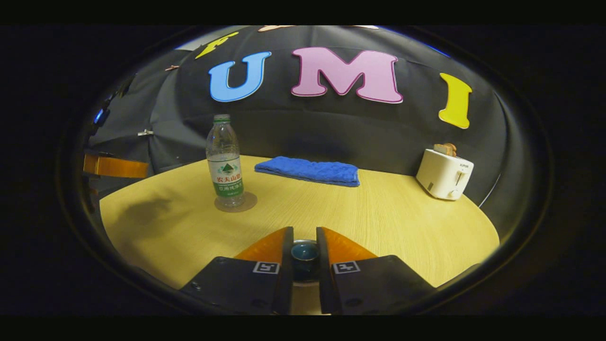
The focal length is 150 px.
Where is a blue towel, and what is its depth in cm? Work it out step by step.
Pixel: (335, 173)
Endpoints: (259, 163), (357, 176)
Size in pixels = √((357 - 259)² + (176 - 163)²) = 99 px
Actual size ≈ 34.3 cm
Distance from the camera = focal length × actual size / size in pixels = 150 × 34.3 / 99 = 52.0 cm
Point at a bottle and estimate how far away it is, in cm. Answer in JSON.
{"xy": [221, 146], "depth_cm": 23.5}
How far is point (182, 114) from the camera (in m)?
0.654
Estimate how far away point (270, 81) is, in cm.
48.4
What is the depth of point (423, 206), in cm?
31.3
